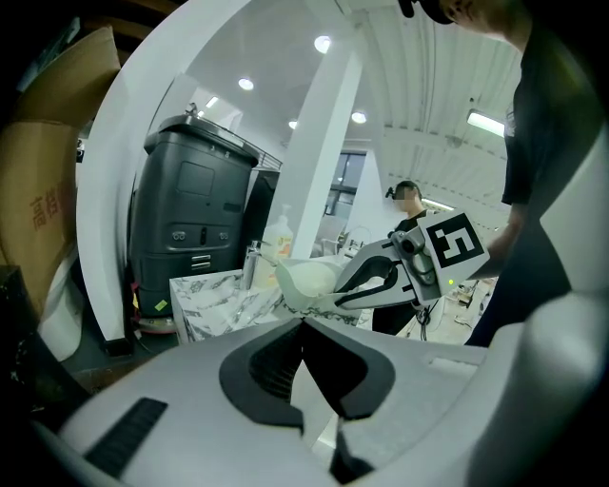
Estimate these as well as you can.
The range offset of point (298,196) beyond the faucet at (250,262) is 12 inches.
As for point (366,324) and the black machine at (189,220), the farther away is the black machine at (189,220).
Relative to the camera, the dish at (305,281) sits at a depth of 7 inches.
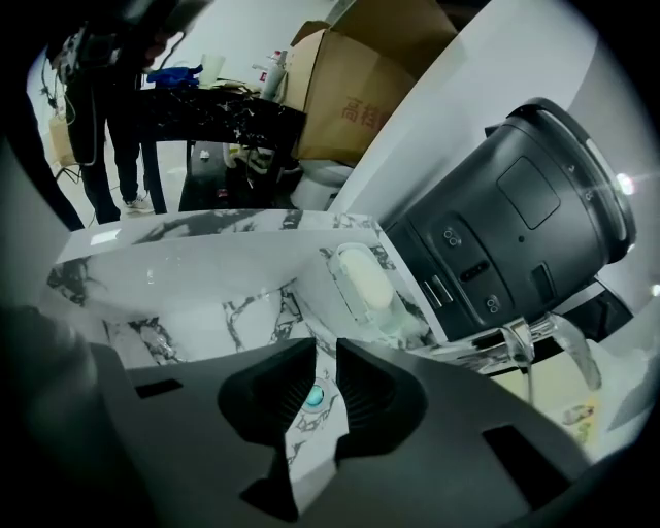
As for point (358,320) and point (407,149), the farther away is point (407,149).
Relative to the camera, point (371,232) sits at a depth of 9 inches.
